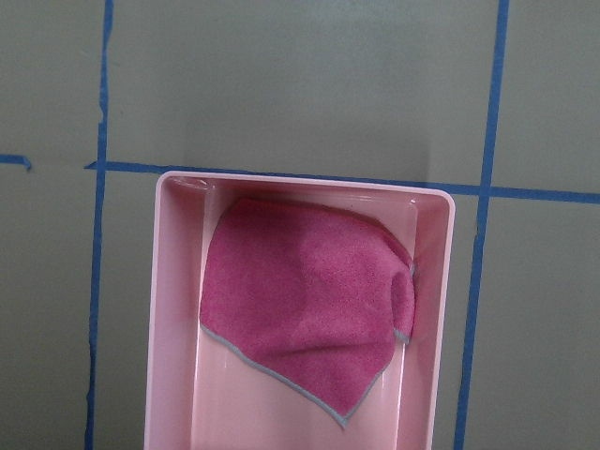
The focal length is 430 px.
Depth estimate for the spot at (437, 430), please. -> Depth: 0.457 m.
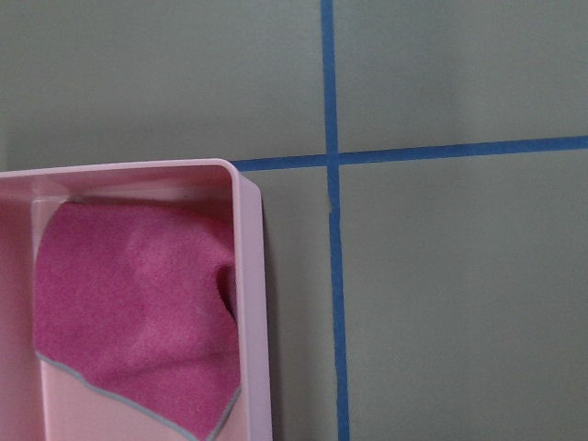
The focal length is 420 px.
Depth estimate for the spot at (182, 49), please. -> Depth: 0.381 m.
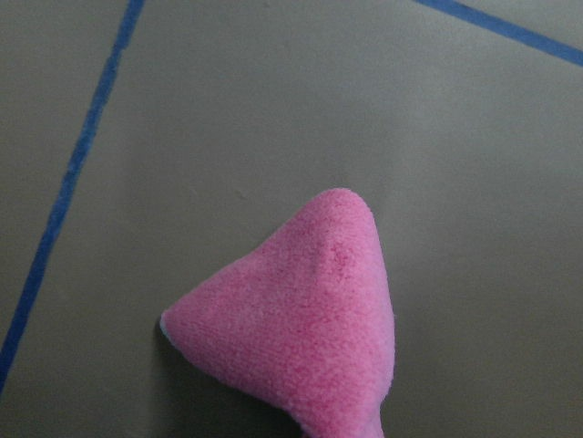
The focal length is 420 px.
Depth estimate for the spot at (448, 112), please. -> Depth: 0.282 m.
